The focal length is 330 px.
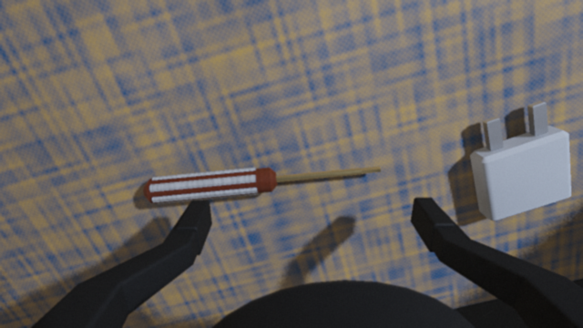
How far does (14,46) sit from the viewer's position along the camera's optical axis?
148 mm

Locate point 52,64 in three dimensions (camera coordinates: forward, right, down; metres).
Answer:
(0.152, -0.109, -0.046)

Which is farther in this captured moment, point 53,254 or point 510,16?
point 53,254

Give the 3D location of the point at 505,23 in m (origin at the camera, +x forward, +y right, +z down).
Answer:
(0.152, 0.098, -0.064)

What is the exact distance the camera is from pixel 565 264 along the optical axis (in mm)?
207

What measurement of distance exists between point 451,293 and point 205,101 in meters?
0.19

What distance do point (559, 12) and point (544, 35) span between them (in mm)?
11

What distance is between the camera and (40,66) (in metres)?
0.15

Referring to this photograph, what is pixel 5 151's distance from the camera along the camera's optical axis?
16.7cm

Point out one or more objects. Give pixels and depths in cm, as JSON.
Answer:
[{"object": "screwdriver", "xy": [229, 183], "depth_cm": 16.3}, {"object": "plug", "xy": [521, 167], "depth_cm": 16.5}]

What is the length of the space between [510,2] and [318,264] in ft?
0.54

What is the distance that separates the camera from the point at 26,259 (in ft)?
0.63

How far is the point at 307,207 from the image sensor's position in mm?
185

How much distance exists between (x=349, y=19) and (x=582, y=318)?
0.433 ft

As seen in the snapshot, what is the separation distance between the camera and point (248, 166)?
17.4 cm

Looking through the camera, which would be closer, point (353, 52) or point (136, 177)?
point (353, 52)

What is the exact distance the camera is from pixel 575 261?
0.21 m
